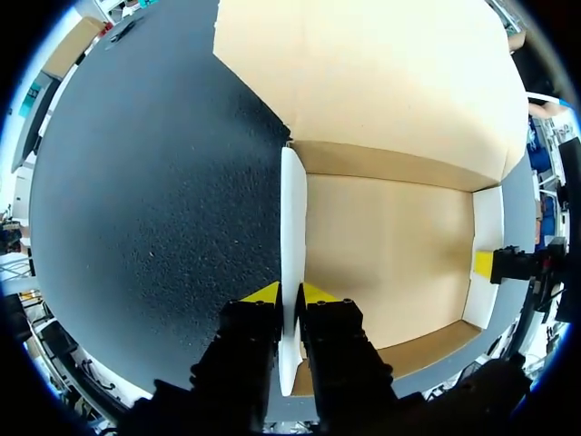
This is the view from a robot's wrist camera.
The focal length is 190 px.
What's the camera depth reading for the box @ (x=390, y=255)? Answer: Its depth is about 11.7 cm.
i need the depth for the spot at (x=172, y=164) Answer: 11.3 cm.
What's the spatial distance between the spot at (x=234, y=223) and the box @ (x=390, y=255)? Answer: It's about 10.5 cm.
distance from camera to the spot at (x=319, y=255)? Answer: Close to 11.6 cm.
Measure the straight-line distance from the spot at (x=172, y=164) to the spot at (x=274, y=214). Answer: Approximately 8.1 cm.
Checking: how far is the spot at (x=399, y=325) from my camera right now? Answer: 11.3 cm or so.
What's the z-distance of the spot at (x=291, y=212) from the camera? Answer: It's roughly 9.5 cm from the lens.
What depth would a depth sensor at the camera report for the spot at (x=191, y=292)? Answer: Roughly 10.9 cm.
